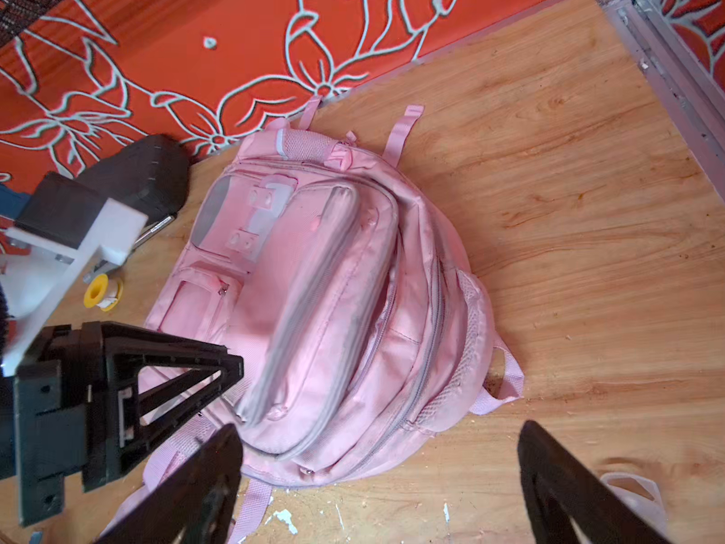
Estimate depth: the spot at (607,415). Give it in cm.
=> 24.3 centimeters
What's nearer the camera in this picture, the spot at (553,76) or the spot at (276,386)?
=> the spot at (276,386)
Does the spot at (244,95) lie beyond 20 centimeters of the camera?
=> yes
Find the depth of the spot at (246,232). Give it in cm.
=> 40.6 centimeters
From the spot at (686,392), how far is the spot at (553,76) in cm?
=> 34.0 centimeters
Which one is more in the foreground, the spot at (686,392) or the spot at (56,384)?
=> the spot at (56,384)
If I drew a straight line from the spot at (56,384) to the spot at (276,386), how long would it be in cm?
=> 12.9 centimeters
